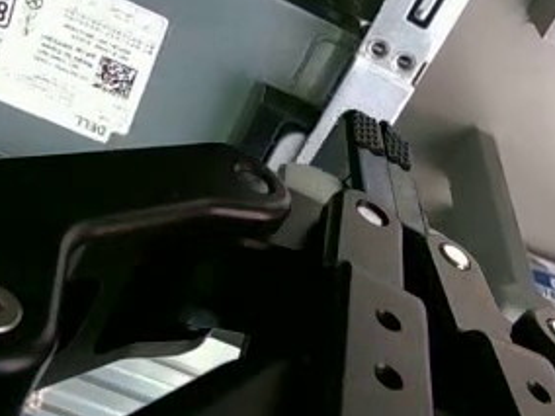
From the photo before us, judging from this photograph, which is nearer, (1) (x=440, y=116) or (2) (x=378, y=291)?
(2) (x=378, y=291)

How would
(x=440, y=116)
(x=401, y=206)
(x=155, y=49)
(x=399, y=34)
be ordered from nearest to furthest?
(x=401, y=206) → (x=399, y=34) → (x=155, y=49) → (x=440, y=116)

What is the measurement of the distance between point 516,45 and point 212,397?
30.7 cm

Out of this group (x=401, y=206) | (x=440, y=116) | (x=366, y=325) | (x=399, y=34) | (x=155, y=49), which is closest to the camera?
(x=366, y=325)

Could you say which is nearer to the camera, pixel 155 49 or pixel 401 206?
pixel 401 206

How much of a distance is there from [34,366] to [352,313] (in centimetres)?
3.7

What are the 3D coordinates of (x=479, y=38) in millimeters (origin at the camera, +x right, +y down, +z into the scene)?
(93, -78, 349)

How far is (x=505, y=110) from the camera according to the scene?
1.204 feet

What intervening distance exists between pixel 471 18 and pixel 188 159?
0.873 ft

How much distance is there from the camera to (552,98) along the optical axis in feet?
1.19

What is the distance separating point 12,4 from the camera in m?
0.20

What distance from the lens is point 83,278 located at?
0.09m

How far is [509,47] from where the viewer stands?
1.149 ft

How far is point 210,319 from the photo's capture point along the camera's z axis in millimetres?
110

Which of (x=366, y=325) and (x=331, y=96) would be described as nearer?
(x=366, y=325)

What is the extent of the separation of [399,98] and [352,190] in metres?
0.07

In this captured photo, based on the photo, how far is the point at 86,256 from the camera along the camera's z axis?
0.09 metres

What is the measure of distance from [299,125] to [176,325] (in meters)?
0.10

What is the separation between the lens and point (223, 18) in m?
0.20

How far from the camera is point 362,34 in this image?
0.611 feet

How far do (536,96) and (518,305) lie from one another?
0.451 feet

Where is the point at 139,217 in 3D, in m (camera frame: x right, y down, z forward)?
(-0.017, 0.001, 0.096)

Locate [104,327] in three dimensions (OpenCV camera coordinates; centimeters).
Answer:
(-2.2, 1.6, 10.2)
